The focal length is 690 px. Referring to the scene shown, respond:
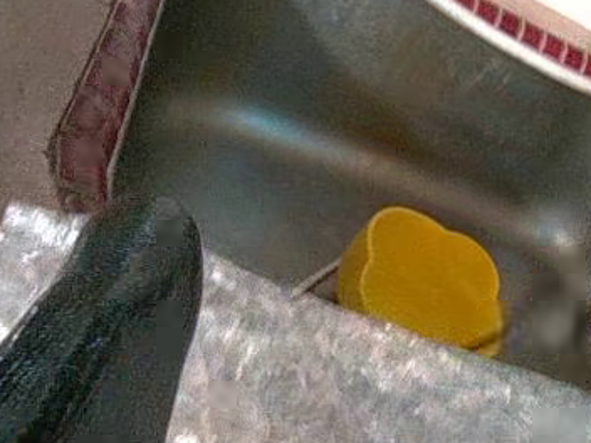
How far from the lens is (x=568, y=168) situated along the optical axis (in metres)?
0.523

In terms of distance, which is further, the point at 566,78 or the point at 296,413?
the point at 566,78

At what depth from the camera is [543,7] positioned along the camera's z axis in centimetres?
52.3

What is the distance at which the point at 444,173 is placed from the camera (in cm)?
52.9

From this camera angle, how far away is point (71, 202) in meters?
0.180

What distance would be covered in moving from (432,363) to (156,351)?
72mm

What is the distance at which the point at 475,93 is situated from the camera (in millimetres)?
478

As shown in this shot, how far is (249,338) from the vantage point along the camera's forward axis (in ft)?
0.433

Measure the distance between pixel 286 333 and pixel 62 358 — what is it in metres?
0.071

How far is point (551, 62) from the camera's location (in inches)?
18.08

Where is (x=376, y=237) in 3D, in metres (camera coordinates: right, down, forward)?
(0.050, 0.010, 0.411)

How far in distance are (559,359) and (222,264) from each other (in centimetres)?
42.5

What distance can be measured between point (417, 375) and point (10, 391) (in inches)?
3.48

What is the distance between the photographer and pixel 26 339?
0.232ft

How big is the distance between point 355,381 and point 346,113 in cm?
37.1

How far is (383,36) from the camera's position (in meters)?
0.448

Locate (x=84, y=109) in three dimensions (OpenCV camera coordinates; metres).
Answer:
(-0.061, -0.033, 0.209)

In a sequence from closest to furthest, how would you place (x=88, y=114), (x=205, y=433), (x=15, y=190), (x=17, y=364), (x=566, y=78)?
(x=17, y=364) → (x=205, y=433) → (x=15, y=190) → (x=88, y=114) → (x=566, y=78)

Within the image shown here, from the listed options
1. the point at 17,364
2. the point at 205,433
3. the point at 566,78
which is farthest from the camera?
the point at 566,78

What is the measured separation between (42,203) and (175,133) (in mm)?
264

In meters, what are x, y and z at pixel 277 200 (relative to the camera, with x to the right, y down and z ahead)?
(-0.011, -0.014, 0.459)

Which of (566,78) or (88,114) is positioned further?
(566,78)

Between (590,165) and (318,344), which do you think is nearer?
(318,344)
